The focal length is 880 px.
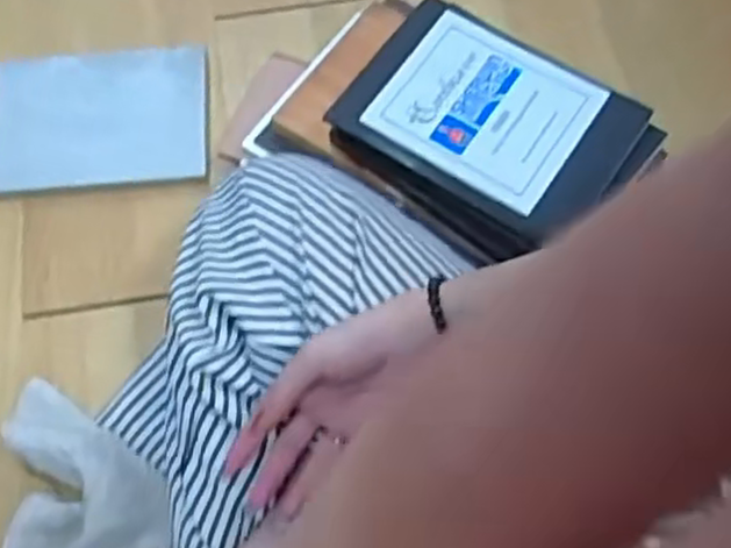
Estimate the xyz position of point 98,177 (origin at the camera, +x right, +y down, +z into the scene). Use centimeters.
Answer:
(-24.7, -8.9, 80.6)

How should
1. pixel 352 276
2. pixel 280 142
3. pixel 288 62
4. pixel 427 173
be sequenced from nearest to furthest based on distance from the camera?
pixel 352 276, pixel 427 173, pixel 280 142, pixel 288 62

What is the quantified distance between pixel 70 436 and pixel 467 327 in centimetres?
33.2

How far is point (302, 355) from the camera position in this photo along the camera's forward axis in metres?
0.55

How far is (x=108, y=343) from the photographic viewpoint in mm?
768

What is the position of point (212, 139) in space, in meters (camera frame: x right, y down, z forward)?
(-0.141, -0.124, 0.804)

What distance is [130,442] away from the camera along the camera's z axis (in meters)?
0.71

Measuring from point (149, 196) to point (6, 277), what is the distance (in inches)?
5.66

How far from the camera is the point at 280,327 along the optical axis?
23.79 inches

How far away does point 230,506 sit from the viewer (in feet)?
2.01

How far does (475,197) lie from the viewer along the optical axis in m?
0.66

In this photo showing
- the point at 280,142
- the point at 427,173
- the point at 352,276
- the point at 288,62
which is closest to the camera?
the point at 352,276

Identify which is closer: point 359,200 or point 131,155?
point 359,200

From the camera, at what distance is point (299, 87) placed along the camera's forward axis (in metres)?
0.75

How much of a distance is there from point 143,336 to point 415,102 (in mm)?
310

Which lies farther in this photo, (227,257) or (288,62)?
(288,62)

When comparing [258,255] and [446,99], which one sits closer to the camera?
[258,255]

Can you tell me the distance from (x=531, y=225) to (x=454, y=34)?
0.583 feet

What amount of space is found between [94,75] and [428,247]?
0.41 m

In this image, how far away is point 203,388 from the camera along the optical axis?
607 mm

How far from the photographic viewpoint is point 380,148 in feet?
2.24

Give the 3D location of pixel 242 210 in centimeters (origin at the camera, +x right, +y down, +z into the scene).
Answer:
(-9.0, -4.7, 64.1)

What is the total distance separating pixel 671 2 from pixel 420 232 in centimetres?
47.4
